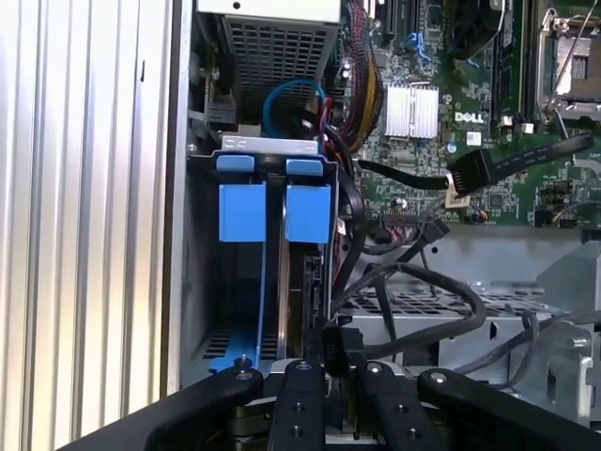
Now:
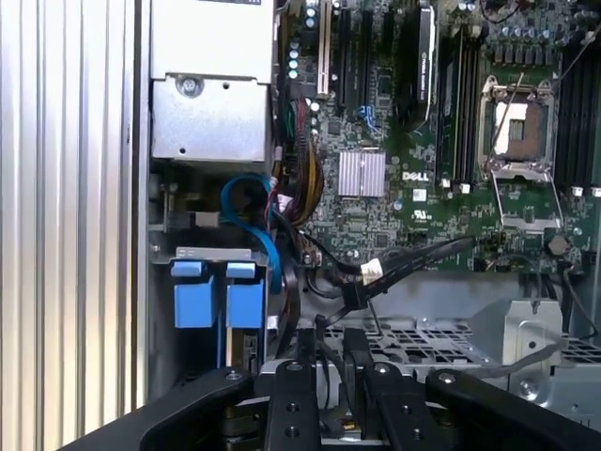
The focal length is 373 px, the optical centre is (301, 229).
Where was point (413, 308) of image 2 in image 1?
[466, 270]
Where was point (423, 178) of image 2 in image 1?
[478, 119]
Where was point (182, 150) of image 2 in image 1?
[236, 5]
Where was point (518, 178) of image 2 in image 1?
[584, 119]
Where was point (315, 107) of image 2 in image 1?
hidden
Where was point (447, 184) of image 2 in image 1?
[509, 122]
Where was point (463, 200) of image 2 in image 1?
[521, 145]
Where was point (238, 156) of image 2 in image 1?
[306, 16]
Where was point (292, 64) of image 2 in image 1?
out of view
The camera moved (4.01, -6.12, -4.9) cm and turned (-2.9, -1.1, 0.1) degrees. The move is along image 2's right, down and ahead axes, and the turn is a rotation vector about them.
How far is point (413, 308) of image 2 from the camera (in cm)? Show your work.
Same point in image 1: (466, 270)
Lens distortion: small
Corrected for the turn = (466, 270) rotated by (2.9, 1.1, -0.1) degrees = (474, 251)
Disparity in x = 474 - 413 = 61 px
Pixels from centre = 474 - 301 = 173 px
Depth = (focal length × move right - pixels from centre × move ahead) / disparity = (373 × 4.01 - 173 × (-4.9)) / 61 = (1495.73 - (-847.7)) / 61 = 2343.43 / 61 = 38.4 cm
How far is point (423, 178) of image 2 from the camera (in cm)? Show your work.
Same point in image 1: (478, 119)
Lens distortion: small
Corrected for the turn = (478, 119) rotated by (2.9, 1.1, -0.1) degrees = (490, 97)
Disparity in y = 97 - 178 = -81 px
Pixels from centre = 97 - 229 = -132 px
Depth = (focal length × move down - pixels from centre × move ahead) / disparity = (373 × (-6.12) - (-132) × (-4.9)) / (-81) = (-2282.76 - 646.8) / (-81) = -2929.56 / (-81) = 36.2 cm
